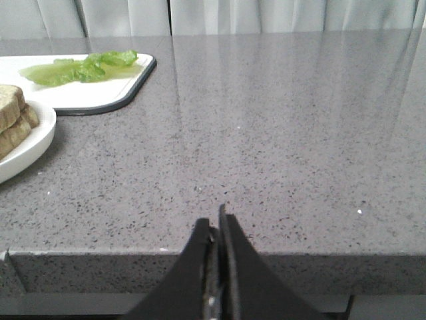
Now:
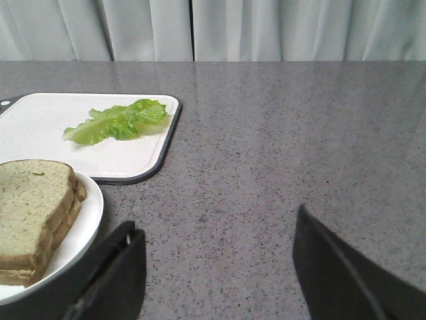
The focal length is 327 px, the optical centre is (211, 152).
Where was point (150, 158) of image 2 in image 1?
[119, 93]
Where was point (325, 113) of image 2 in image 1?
[307, 62]
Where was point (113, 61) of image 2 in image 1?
[86, 37]
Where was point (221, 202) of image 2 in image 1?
[197, 124]
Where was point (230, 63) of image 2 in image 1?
[209, 35]
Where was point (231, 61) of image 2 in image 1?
[210, 34]
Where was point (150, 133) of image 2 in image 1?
[120, 77]
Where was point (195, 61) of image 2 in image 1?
[172, 35]
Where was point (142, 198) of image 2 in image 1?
[106, 124]
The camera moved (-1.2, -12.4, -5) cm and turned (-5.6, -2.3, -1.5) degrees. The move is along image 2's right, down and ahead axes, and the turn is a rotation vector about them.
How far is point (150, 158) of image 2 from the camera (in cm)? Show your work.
In image 1: (119, 93)
Lens distortion: small
With the camera's turn undone = (119, 93) rotated by (5.6, 2.3, 1.5) degrees = (133, 58)
Shift in y = 58 - 158 = -100 px
Pixels from centre = 58 - 152 = -94 px
Depth = (focal length * move down - pixels from centre * move ahead) / shift = (327 * (-12.4) - (-94) * (-5)) / (-100) = (-4054.8 - 470) / (-100) = -4524.8 / (-100) = 45.2 cm
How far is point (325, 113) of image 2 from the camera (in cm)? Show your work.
In image 1: (307, 62)
Lens distortion: small
With the camera's turn undone = (307, 62) rotated by (5.6, 2.3, 1.5) degrees = (328, 28)
Shift in y = 28 - 113 = -85 px
Pixels from centre = 28 - 152 = -124 px
Depth = (focal length * move down - pixels from centre * move ahead) / shift = (327 * (-12.4) - (-124) * (-5)) / (-85) = (-4054.8 - 620) / (-85) = -4674.8 / (-85) = 55.0 cm
